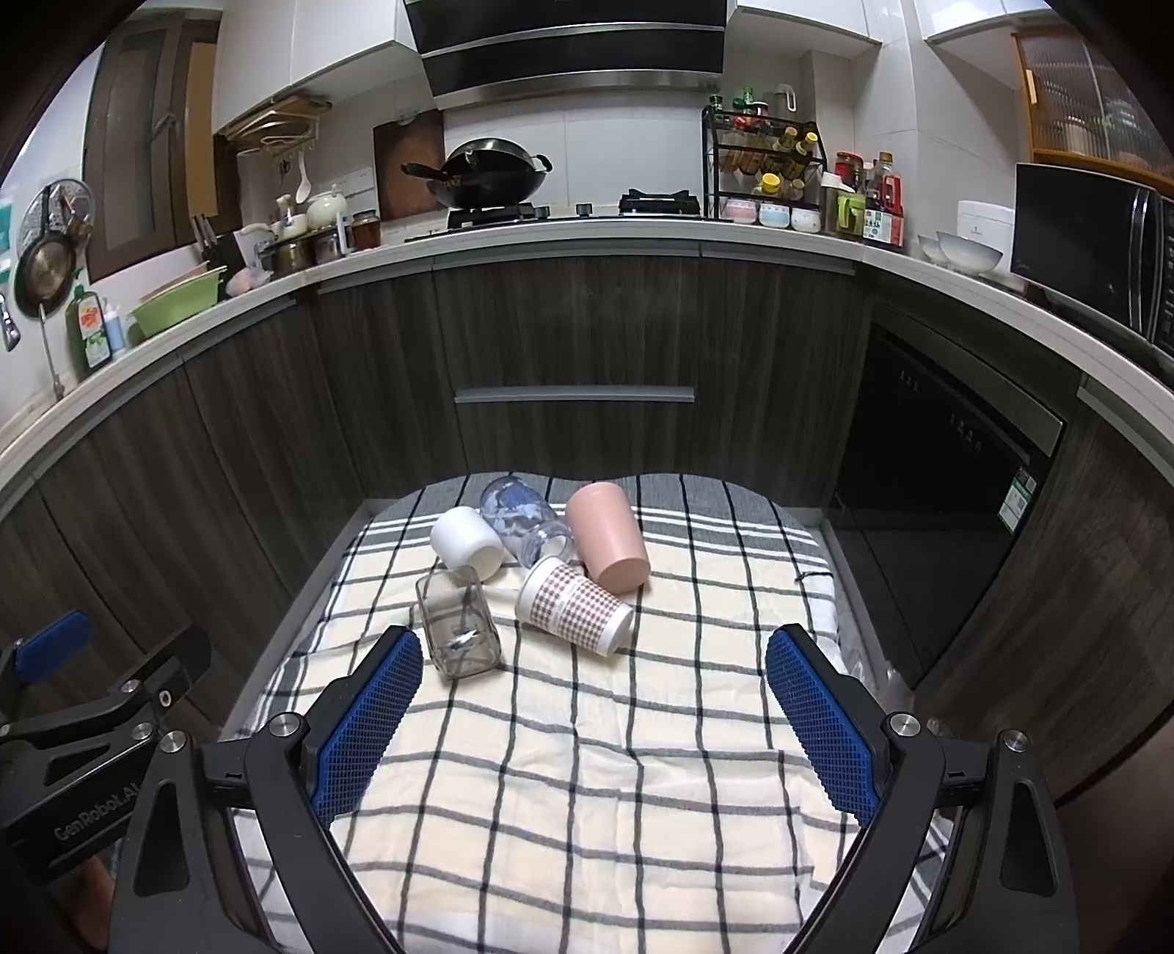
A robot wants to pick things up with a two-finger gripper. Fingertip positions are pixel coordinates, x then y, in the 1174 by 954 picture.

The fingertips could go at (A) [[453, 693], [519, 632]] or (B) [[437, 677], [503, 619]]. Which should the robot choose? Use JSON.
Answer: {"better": "B", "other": "slips"}

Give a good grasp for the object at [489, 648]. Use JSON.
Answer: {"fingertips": [[431, 674], [506, 631]]}

